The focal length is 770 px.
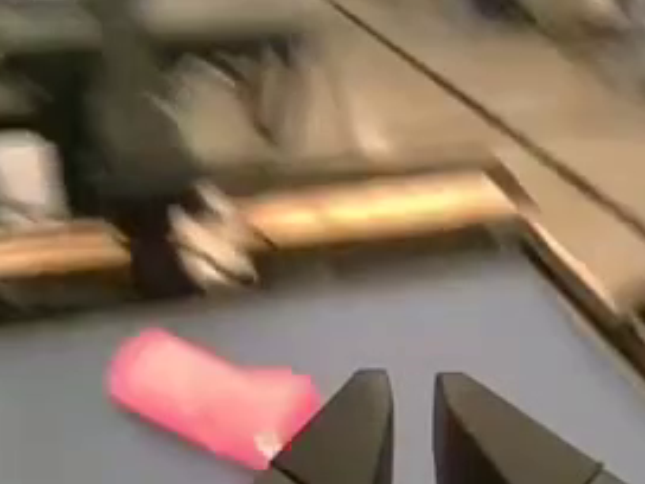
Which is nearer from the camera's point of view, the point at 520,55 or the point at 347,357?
the point at 347,357

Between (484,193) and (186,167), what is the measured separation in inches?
15.28

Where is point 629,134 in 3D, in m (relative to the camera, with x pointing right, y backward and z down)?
(1.403, -3.492, -0.491)

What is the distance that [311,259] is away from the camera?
85.3 cm

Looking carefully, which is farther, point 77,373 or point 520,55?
point 520,55

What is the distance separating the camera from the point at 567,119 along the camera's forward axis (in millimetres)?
3576

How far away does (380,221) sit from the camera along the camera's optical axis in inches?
34.25

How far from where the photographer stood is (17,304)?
72.9 centimetres

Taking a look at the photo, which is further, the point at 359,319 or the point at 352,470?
the point at 359,319

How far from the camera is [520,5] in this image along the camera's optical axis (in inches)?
173.99

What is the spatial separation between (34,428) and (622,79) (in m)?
3.930

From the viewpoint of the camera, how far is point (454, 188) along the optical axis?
92.6 centimetres

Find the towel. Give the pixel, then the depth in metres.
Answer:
(205,395), 0.592 metres

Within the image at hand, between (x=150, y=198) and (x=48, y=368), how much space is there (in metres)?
0.180

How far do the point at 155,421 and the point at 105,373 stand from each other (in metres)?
0.096

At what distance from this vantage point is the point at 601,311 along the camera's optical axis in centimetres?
74.2

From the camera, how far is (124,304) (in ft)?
2.516

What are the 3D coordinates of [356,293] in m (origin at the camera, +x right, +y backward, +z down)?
(0.036, -0.805, 0.054)
